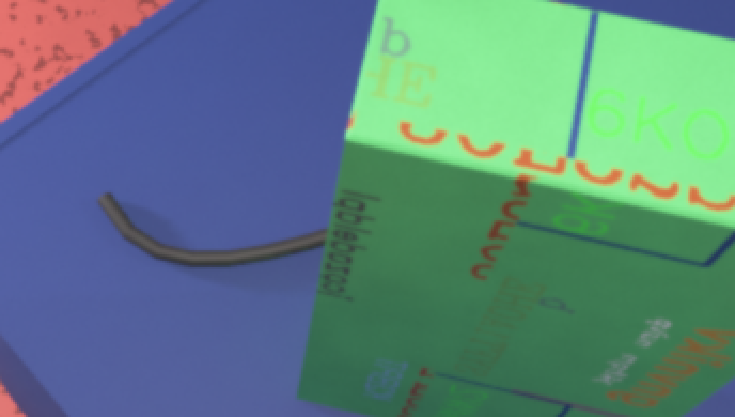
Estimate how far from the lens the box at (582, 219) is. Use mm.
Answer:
230 millimetres.
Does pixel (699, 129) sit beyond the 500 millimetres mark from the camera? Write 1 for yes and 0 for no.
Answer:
0
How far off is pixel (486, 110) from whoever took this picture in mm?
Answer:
225 millimetres.
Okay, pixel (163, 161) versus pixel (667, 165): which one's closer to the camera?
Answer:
Pixel (667, 165).
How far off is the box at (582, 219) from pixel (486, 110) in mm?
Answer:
27 millimetres.
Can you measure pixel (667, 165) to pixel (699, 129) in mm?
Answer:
10 millimetres.
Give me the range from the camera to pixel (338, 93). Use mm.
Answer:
420 millimetres.
